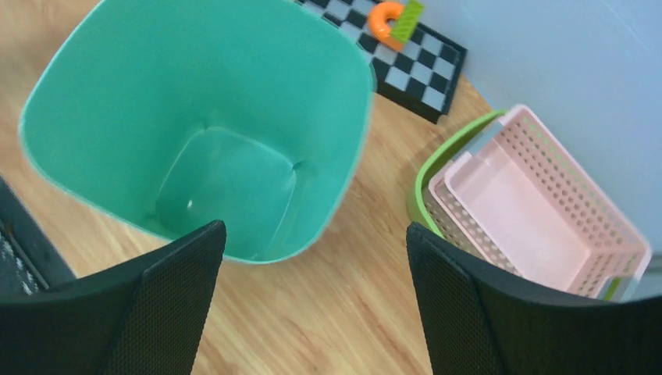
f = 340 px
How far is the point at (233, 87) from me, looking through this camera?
40.5 centimeters

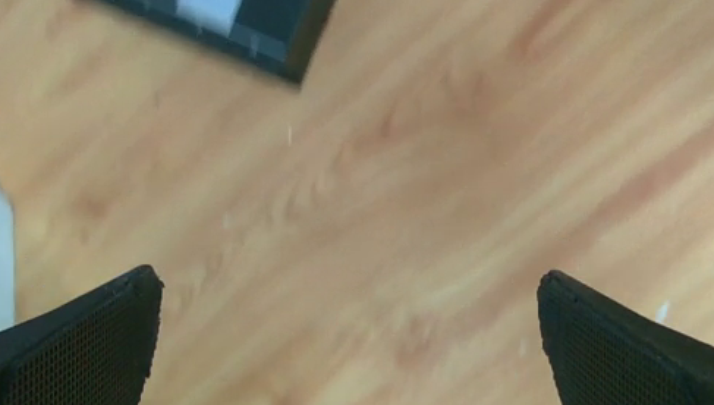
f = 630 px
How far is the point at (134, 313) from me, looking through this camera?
13.0 centimeters

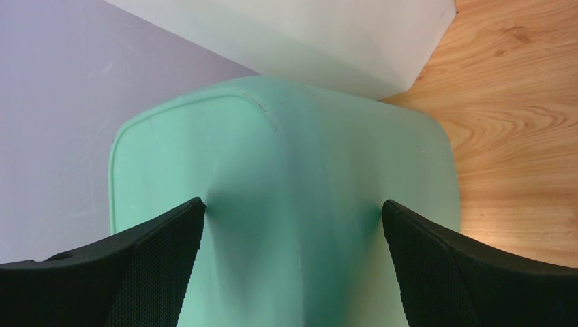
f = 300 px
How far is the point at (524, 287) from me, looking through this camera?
5.7 centimeters

